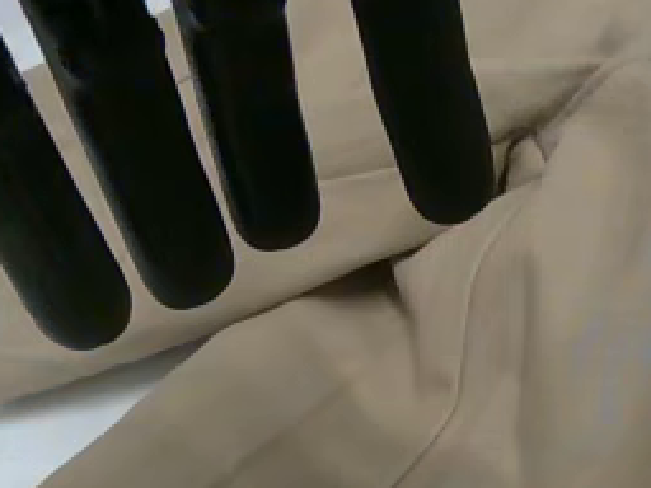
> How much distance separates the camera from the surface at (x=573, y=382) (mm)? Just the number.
235
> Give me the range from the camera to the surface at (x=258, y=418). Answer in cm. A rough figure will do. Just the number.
25
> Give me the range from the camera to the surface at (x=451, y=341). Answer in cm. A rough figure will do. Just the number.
26
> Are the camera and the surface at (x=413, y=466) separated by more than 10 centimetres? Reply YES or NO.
YES.
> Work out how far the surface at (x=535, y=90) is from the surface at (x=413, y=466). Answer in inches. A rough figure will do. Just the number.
6
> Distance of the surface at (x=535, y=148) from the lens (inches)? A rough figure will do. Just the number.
12
